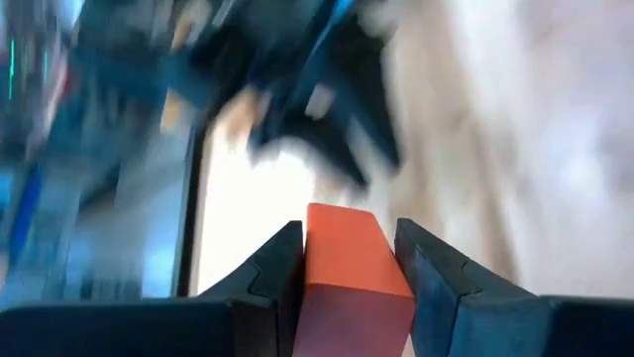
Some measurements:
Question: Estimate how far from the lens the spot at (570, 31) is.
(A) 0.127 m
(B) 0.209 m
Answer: B

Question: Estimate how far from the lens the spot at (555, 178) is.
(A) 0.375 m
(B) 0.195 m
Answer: B

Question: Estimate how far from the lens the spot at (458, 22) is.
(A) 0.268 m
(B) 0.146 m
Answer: A

